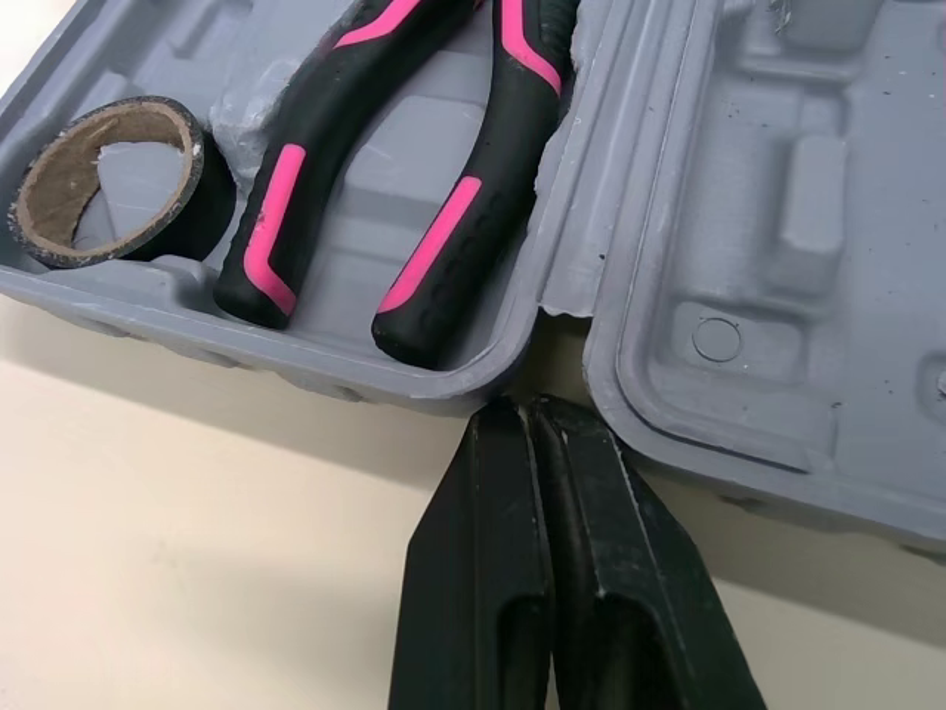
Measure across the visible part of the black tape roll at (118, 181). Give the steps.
Actual span ≈ 4.1 cm
Endpoints: (19, 188), (230, 174)
Span in pixels = sqrt((230 - 19)^2 + (188 - 174)^2) = 211 px
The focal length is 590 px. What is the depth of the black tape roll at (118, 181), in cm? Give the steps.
Depth = focal length * actual span / span in pixels = 590 * 4.1 / 211 = 11.5 cm
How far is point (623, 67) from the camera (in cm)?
10.2
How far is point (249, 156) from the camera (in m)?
0.114
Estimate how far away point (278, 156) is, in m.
0.105
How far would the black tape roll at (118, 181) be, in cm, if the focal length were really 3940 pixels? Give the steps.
Depth = focal length * actual span / span in pixels = 3940 * 4.1 / 211 = 76.6 cm
